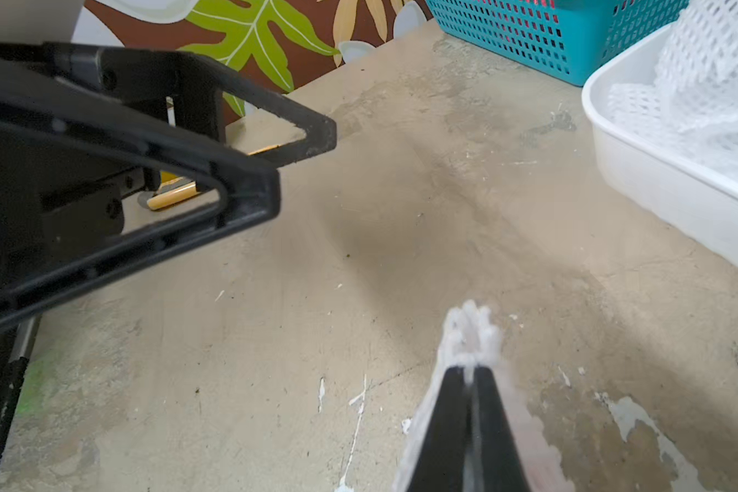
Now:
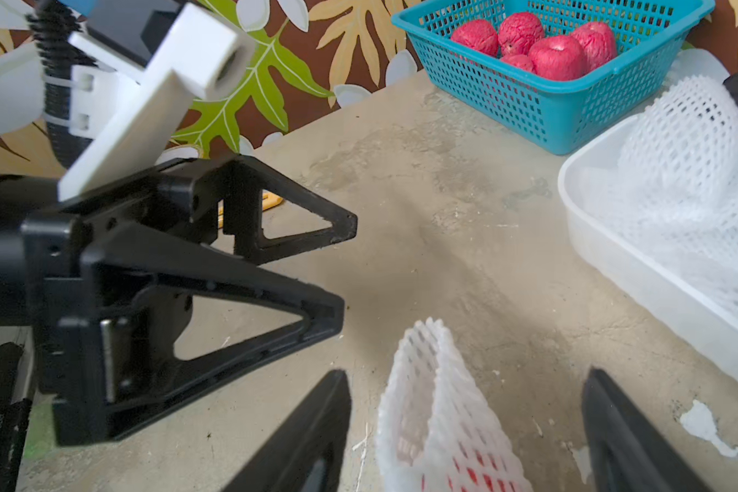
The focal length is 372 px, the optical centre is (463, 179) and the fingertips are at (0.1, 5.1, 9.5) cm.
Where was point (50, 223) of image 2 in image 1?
out of view
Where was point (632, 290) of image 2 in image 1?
[677, 216]
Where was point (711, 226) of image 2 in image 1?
out of view
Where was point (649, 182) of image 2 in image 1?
[699, 76]
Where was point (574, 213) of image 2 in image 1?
[603, 128]
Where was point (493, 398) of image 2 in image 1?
[509, 345]
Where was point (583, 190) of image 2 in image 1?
[613, 106]
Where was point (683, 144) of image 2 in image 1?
out of view
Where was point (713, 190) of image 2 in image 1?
out of view
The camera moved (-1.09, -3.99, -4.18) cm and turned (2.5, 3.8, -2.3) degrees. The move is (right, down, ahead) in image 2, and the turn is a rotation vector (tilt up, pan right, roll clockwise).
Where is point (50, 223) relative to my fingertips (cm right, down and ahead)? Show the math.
In image 1: out of view, so can't triangulate
Depth ≈ 11.9 cm
Right of the camera = (x − centre x) × depth ÷ focal length = (50 − 463) × 11.9 ÷ 372 = -13.2 cm
Down from the camera = (y − centre y) × depth ÷ focal length = (223 − 179) × 11.9 ÷ 372 = 1.4 cm
Offset = (right, down, depth) − fingertips = (-13.2, 1.4, 11.9) − (0.1, 5.1, 9.5) = (-13.3, -3.7, 2.4) cm
Is that point where the fingertips would close? no
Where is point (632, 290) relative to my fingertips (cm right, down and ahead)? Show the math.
In image 1: (677, 216)
Lens distortion: small, but non-square pixels can throw off triangulation
Depth ≈ 27.3 cm
Right of the camera ≈ 12.4 cm
Down from the camera ≈ 7.6 cm
Offset = (right, down, depth) − fingertips = (12.4, 7.6, 27.3) − (0.1, 5.1, 9.5) = (12.3, 2.5, 17.8) cm
Is that point where the fingertips would close? no
